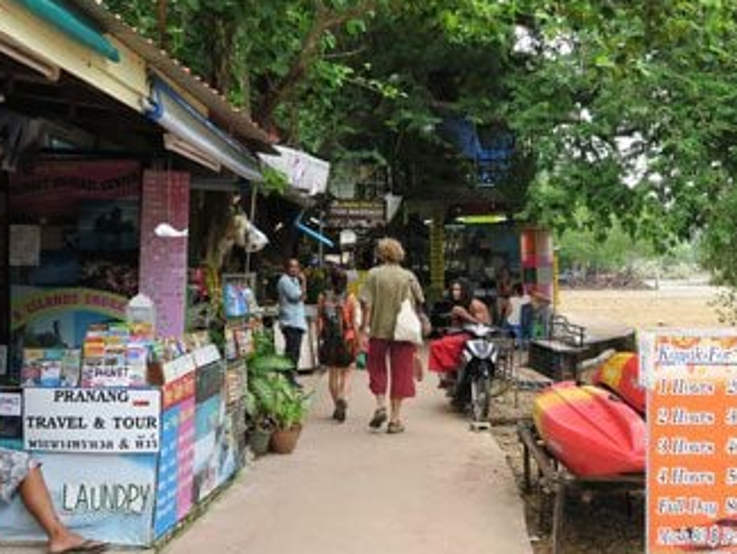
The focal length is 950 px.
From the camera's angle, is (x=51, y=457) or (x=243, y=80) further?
(x=243, y=80)

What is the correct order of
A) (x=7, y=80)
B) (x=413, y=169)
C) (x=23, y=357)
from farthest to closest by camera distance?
1. (x=413, y=169)
2. (x=23, y=357)
3. (x=7, y=80)

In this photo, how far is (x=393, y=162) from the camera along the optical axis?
1892 cm

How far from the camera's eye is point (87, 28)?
3.93 m

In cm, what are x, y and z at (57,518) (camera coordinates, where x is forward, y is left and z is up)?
(545, 168, -131)

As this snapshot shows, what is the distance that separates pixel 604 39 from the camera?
8.14 meters

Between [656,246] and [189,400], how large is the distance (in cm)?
1040

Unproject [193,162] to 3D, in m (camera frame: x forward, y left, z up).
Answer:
(7.05, 1.26, 0.84)

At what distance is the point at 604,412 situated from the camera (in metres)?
5.45

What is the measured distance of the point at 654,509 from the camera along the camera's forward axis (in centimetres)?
423

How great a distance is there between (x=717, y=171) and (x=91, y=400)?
11.2 m

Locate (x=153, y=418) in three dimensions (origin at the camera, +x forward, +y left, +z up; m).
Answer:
(5.40, 1.17, -0.77)

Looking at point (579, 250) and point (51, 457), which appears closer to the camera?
point (51, 457)

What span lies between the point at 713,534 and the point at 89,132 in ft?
16.9

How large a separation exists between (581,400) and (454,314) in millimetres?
5863

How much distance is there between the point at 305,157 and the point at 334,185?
18.7 ft

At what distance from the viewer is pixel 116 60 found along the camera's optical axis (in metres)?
4.37

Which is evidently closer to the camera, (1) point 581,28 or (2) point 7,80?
(2) point 7,80

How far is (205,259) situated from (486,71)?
10.2 meters

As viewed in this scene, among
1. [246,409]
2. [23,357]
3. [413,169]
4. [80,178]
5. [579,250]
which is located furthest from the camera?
[579,250]

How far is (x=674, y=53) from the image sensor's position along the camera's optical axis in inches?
560

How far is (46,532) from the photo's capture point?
543cm

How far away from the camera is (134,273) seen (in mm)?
6569
